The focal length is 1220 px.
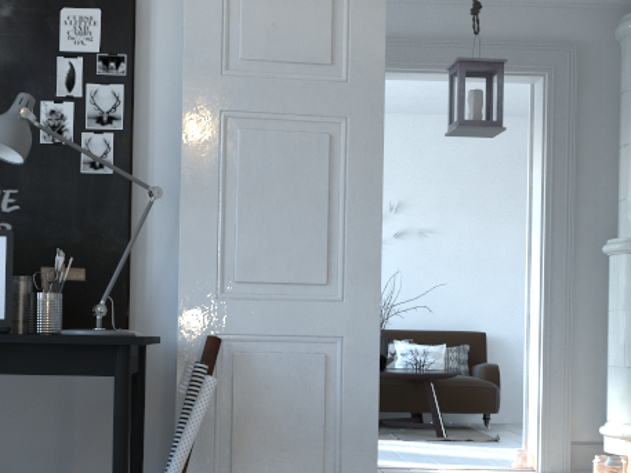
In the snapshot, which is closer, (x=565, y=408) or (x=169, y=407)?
(x=169, y=407)

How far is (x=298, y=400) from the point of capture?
3933 mm

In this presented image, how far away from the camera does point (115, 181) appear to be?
13.2 ft

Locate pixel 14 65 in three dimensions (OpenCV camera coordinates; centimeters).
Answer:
(-98, -56, 402)

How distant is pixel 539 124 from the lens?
7.34m

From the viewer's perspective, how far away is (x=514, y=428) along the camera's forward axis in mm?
10568

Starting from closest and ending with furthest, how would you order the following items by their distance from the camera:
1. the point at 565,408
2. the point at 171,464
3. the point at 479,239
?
the point at 171,464 → the point at 565,408 → the point at 479,239

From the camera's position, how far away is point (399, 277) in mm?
11155

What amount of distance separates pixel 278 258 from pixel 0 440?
3.60 ft

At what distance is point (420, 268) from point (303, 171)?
23.8 ft

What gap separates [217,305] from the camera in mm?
3899

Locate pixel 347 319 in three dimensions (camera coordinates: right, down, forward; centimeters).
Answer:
(10, 27, 399)

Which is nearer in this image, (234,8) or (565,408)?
(234,8)

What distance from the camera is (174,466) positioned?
11.7 ft

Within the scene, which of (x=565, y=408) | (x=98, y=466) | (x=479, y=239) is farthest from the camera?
(x=479, y=239)

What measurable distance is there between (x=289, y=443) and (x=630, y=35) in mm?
4001

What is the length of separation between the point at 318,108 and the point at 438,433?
5.75 metres

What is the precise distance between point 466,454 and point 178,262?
15.2ft

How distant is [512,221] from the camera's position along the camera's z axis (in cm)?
1126

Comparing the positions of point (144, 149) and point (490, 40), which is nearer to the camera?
point (144, 149)

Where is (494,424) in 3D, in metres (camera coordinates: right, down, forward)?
(1.62, 1.70, 11.01)

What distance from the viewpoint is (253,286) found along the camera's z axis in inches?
155

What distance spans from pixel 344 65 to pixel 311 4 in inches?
8.8
